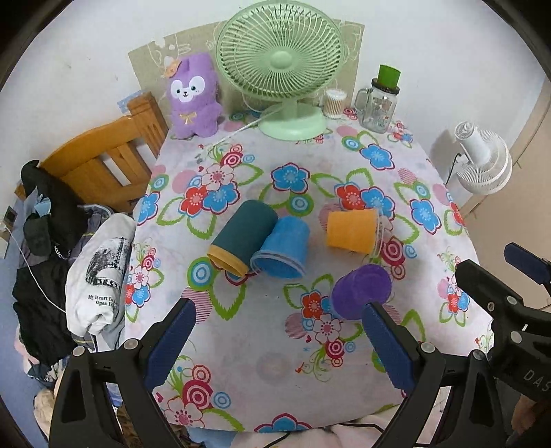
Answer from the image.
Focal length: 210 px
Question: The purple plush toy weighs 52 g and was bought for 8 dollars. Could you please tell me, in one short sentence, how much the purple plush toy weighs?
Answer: The purple plush toy weighs 52 g.

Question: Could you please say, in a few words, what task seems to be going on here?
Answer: Picking up or arranging cups

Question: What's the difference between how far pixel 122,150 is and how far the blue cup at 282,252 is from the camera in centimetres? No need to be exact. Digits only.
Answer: 25

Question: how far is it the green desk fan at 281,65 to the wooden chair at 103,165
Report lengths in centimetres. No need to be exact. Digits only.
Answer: 71

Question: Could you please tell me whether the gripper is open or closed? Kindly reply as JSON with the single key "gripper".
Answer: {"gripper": "open"}

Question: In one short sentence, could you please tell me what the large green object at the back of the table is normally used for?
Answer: It is normally used to blow air and keep people cool.

